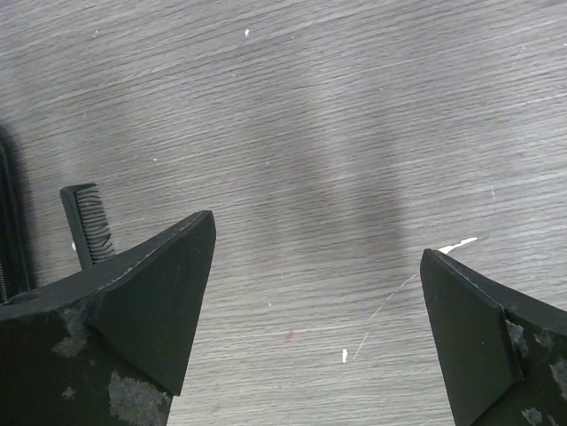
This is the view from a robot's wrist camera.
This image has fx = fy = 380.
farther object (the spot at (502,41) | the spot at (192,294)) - the spot at (502,41)
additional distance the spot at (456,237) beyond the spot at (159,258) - 0.088m
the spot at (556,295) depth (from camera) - 0.193m
